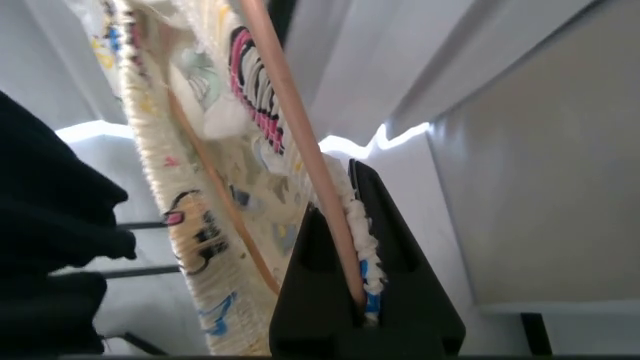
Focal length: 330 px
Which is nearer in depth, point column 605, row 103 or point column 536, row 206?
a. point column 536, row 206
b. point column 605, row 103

b.

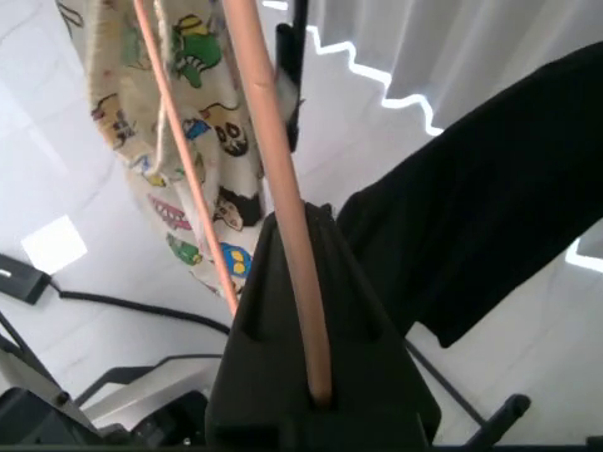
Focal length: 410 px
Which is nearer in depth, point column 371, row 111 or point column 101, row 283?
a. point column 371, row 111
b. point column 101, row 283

b.

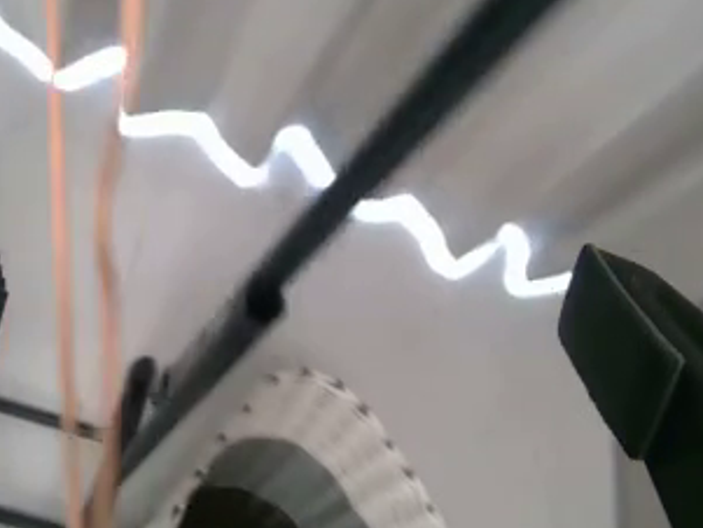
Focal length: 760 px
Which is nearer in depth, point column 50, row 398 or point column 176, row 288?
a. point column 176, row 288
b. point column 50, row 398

b.

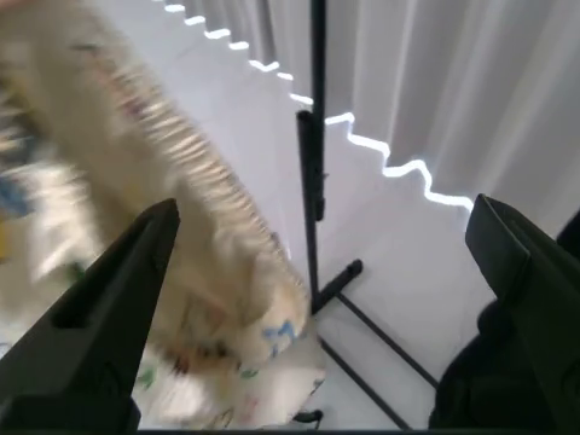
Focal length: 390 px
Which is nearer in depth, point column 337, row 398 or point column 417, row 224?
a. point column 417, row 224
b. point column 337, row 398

b.

